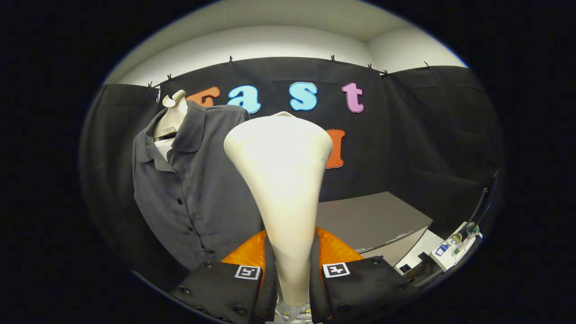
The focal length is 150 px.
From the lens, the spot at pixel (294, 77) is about 87.1 cm away.
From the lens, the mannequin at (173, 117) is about 27.0 cm away.
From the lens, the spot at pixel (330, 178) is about 112.1 cm away.
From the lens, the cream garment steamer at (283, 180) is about 11.2 cm away.
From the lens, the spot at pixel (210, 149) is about 28.9 cm away.
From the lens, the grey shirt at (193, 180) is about 29.0 cm away.
